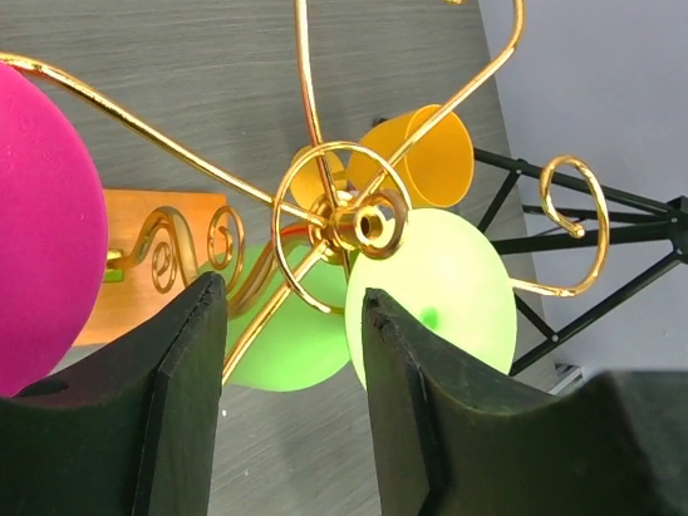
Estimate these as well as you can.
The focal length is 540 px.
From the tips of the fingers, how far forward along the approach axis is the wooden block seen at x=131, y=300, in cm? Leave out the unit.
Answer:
15.2
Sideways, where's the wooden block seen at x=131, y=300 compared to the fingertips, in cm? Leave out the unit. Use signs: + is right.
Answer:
-13.6
